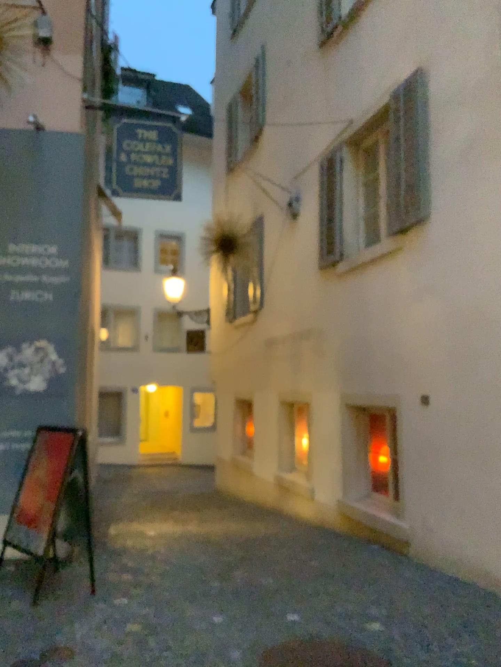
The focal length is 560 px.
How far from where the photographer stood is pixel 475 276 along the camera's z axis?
4211 millimetres

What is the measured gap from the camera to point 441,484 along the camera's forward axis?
4.55m

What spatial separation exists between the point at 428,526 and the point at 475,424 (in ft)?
3.53

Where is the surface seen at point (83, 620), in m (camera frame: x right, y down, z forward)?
(-1.00, 1.77, 3.38)

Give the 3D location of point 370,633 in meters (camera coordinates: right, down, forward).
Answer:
(0.72, 1.83, 3.35)

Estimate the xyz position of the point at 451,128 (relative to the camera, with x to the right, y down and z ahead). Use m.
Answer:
(1.65, -1.62, 4.60)

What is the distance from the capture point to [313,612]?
3686 millimetres

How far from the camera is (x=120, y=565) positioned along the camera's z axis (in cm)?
447

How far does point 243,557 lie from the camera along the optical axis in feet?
16.0

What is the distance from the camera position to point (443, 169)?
472cm

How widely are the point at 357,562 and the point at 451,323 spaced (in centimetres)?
217

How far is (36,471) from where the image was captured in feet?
13.0

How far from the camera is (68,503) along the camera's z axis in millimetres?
4070

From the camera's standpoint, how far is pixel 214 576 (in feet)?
14.3

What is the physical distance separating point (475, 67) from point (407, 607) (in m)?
3.92
